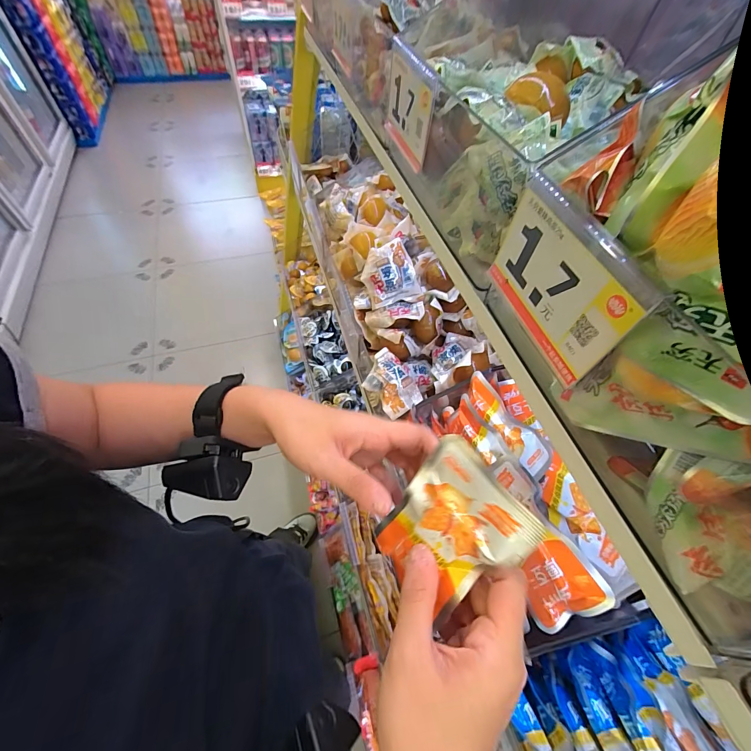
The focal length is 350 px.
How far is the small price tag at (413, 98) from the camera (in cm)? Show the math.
Opposite edges: (394, 40), (417, 173)
Real span ≈ 11.2 cm
Apparent span = √((417 - 394)² + (173 - 40)²) = 135 px
Distance = focal length · real span / apparent span = 350 · 11.2 / 135 = 29.0 cm
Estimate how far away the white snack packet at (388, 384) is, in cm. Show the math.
Opposite edges: (374, 356), (413, 407)
Real span ≈ 6.9 cm
Apparent span = √((413 - 374)² + (407 - 356)²) = 64 px
Distance = focal length · real span / apparent span = 350 · 6.9 / 64 = 37.7 cm
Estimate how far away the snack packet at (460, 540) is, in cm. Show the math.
Opposite edges: (426, 459), (521, 565)
Real span ≈ 8.2 cm
Apparent span = √((521 - 426)² + (565 - 459)²) = 142 px
Distance = focal length · real span / apparent span = 350 · 8.2 / 142 = 20.2 cm
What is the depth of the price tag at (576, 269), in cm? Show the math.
Opposite edges: (522, 190), (642, 320)
Real span ≈ 8.9 cm
Apparent span = √((642 - 522)² + (320 - 190)²) = 177 px
Distance = focal length · real span / apparent span = 350 · 8.9 / 177 = 17.6 cm
